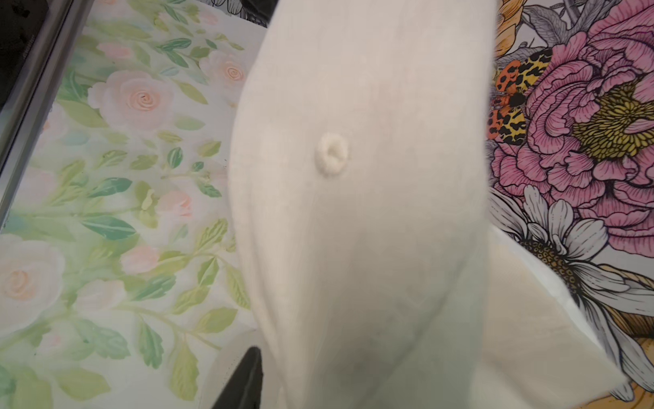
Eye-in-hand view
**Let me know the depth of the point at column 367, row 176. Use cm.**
Maybe 6.6 centimeters.

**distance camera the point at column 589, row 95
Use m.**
I'd estimate 0.437 meters.

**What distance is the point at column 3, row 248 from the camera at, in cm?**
Its depth is about 25.0 centimeters.

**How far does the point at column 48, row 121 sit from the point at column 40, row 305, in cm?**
I'd say 21.5 centimeters.

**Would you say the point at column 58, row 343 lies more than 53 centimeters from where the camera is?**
No

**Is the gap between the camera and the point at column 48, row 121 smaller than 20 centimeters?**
No

